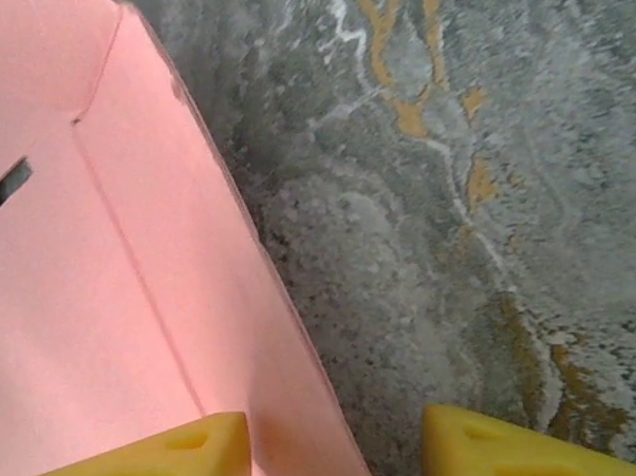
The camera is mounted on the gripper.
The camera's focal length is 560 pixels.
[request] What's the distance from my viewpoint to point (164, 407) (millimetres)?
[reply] Approximately 120mm
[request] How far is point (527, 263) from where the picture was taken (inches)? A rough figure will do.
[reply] Approximately 3in
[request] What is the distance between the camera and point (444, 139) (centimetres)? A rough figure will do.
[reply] Approximately 9cm
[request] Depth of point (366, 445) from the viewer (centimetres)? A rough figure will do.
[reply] Approximately 10cm
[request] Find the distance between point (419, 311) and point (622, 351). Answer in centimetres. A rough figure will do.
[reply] Approximately 3cm
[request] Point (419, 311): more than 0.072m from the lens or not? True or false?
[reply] True
